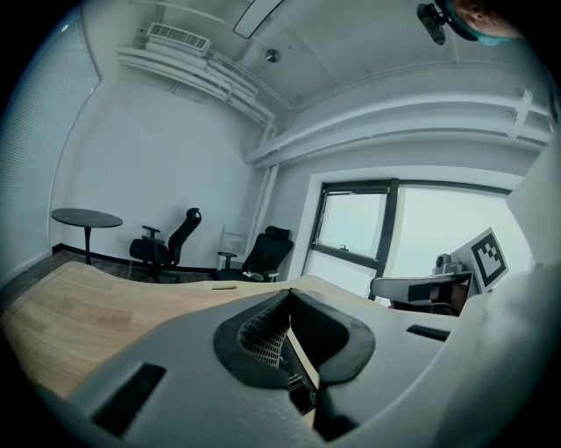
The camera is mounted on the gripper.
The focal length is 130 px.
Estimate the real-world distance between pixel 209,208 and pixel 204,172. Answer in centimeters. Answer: around 55.1 cm
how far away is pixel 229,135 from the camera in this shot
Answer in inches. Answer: around 73.5 in
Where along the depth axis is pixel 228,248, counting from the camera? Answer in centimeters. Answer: around 204.4 cm
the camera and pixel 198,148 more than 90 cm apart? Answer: yes
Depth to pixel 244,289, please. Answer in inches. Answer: around 21.7 in
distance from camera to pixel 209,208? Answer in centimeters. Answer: around 187.0 cm
